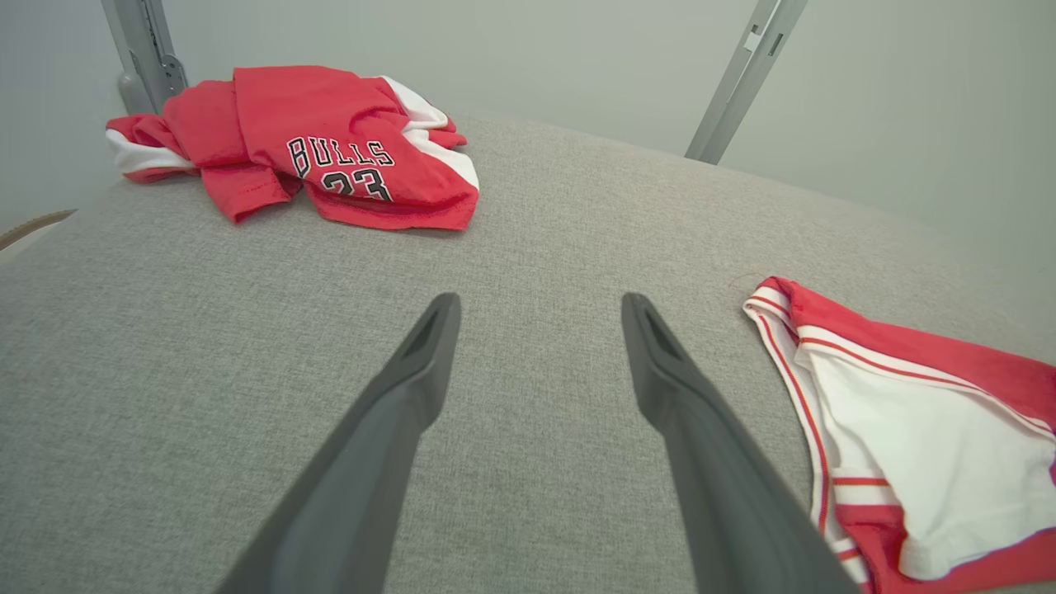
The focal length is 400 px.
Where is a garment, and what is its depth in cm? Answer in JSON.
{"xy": [269, 130], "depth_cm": 24.3}
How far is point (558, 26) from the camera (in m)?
0.661
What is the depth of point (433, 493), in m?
0.165
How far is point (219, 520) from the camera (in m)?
0.145
